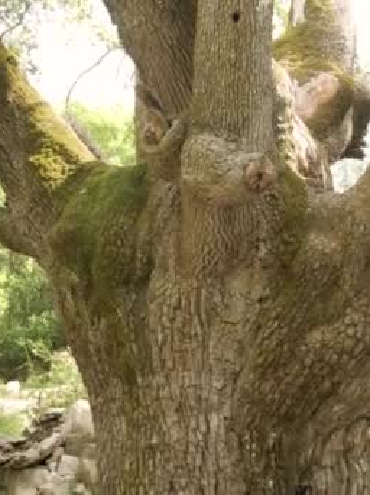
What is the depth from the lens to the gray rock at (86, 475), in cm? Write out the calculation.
Edge pixels: (92, 458), (92, 492)
True span across the line of sight ≈ 36.0 cm
Span in pixels = 492 - 458 = 34 px
Focal length ≈ 680 px
Depth = focal length × true span / span in pixels = 680 × 36.0 / 34 = 720.0 cm
